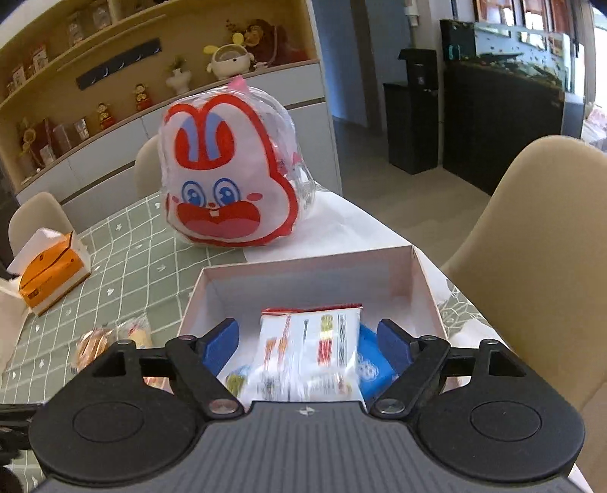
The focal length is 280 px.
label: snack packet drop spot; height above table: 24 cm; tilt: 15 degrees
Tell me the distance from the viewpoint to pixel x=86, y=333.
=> Approx. 298 millimeters.
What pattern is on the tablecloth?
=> A grid of light lines
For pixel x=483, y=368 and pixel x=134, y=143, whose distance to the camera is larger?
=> Pixel x=134, y=143.
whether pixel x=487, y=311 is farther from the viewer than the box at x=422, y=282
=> Yep.
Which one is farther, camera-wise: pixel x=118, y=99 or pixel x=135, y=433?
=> Pixel x=118, y=99.
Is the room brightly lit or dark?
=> Brightly lit
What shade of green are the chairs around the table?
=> They're beige, not green.
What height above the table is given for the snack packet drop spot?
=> 24 cm
